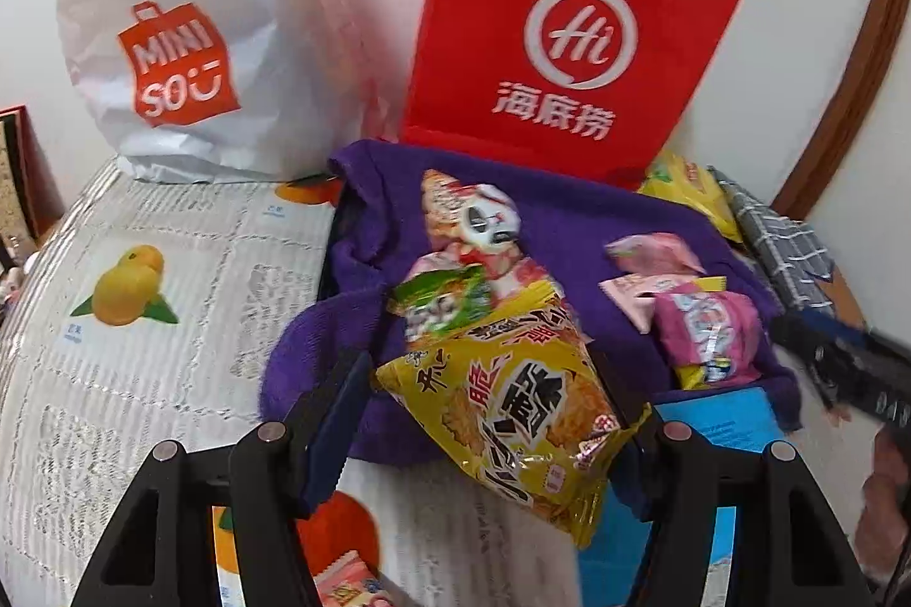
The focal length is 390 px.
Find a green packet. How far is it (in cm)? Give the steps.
Position in the image: (439, 301)
Edges: (406, 318), (486, 278)
Apparent span = sqrt((486 - 406)^2 + (318 - 278)^2) = 89 px
Real span ≈ 4.2 cm
Distance from the camera = focal length * real span / apparent span = 390 * 4.2 / 89 = 18.4 cm
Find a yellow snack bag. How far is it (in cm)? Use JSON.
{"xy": [509, 395], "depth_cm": 8.6}
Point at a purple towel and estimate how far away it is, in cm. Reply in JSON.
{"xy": [569, 218], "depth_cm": 33.0}
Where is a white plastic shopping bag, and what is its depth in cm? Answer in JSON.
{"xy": [214, 52], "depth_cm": 17.8}
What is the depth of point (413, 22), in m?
0.320
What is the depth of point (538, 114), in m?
0.286
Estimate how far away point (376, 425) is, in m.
0.143
